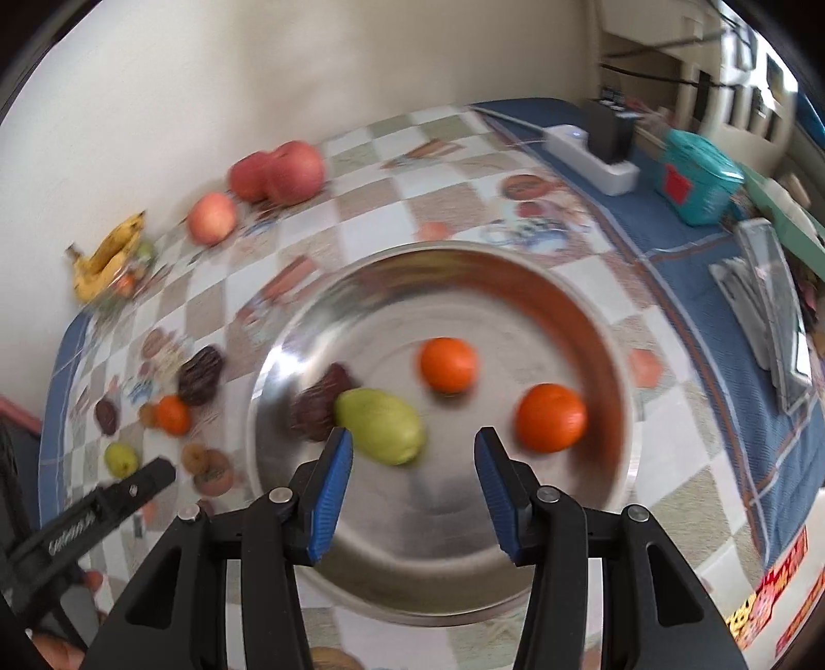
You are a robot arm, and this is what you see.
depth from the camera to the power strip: 266 mm.
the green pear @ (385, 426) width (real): 35 mm.
